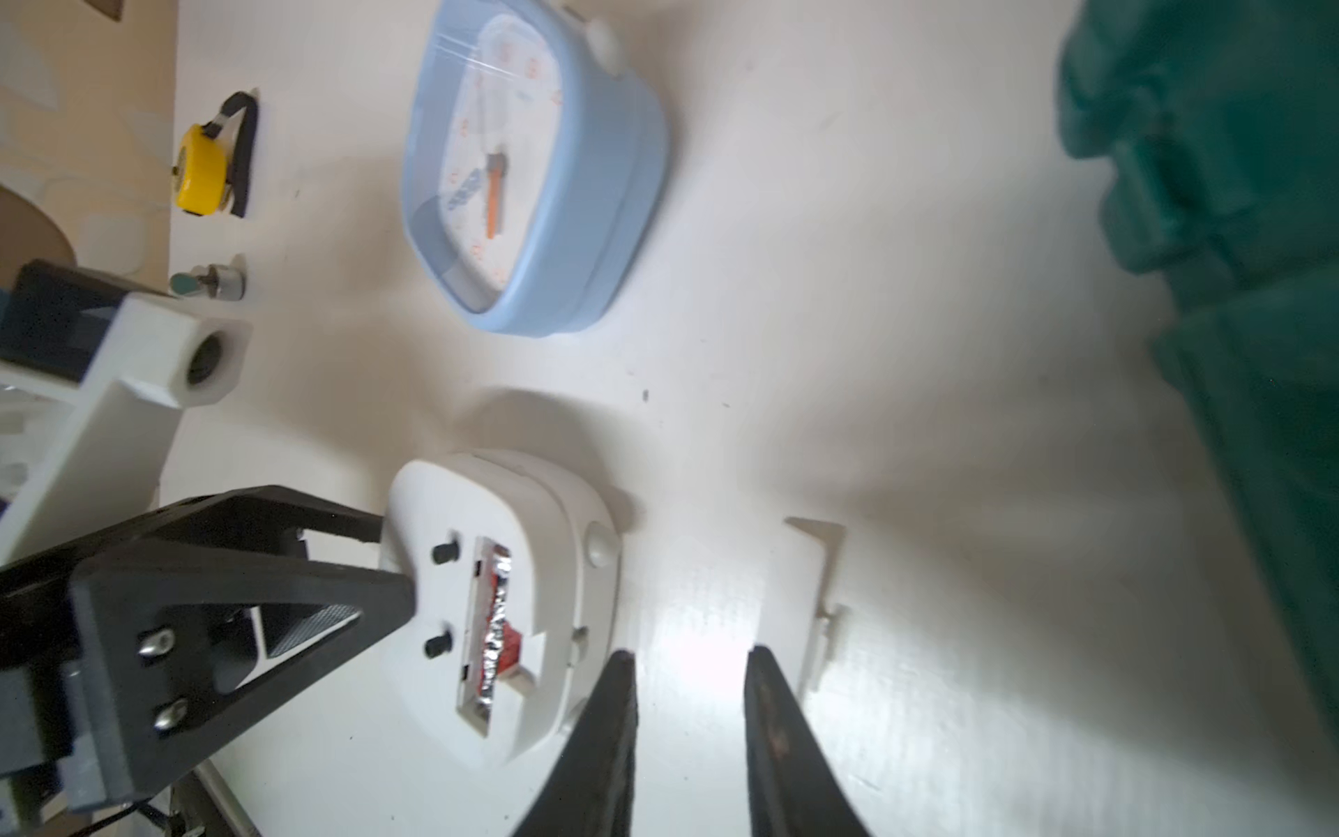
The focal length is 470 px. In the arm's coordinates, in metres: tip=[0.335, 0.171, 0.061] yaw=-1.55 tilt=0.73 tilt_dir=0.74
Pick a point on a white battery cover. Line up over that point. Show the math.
White battery cover: at (793, 600)
Going straight down, the gripper lands at: (768, 606)
Offset right in the image ~ 0.007 m
Offset up in the image ~ 0.002 m
Image right, in the arm's axes = (cos(yaw), sin(yaw)) = (cos(-1.55), sin(-1.55)) = (0.021, -1.000)
Image up, in the arm's axes = (-sin(yaw), cos(yaw)) = (1.000, 0.021)
Move = offset right * image right + offset up * image up = 0.007 * (0.021, -1.000) + 0.002 * (1.000, 0.021) = (0.002, -0.007) m
New position = tip + move = (0.335, 0.171) + (0.002, -0.007) = (0.337, 0.164) m
Length of the move = sqrt(0.002**2 + (-0.007)**2) = 0.007 m
Lined up before moving (within 0.02 m)? 0.007 < 0.02, so yes
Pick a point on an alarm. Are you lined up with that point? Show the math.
Alarm: at (551, 522)
Going straight down, the gripper lands at: (768, 606)
Offset right in the image ~ -0.063 m
Offset up in the image ~ 0.020 m
Image right, in the arm's axes = (cos(yaw), sin(yaw)) = (cos(-1.55), sin(-1.55)) = (0.021, -1.000)
Image up, in the arm's axes = (-sin(yaw), cos(yaw)) = (1.000, 0.021)
Move = offset right * image right + offset up * image up = -0.063 * (0.021, -1.000) + 0.020 * (1.000, 0.021) = (0.019, 0.063) m
New position = tip + move = (0.335, 0.171) + (0.019, 0.063) = (0.354, 0.234) m
Length of the move = sqrt(0.019**2 + 0.063**2) = 0.066 m
Lined up (within 0.02 m)? 0.066 >= 0.02, so no
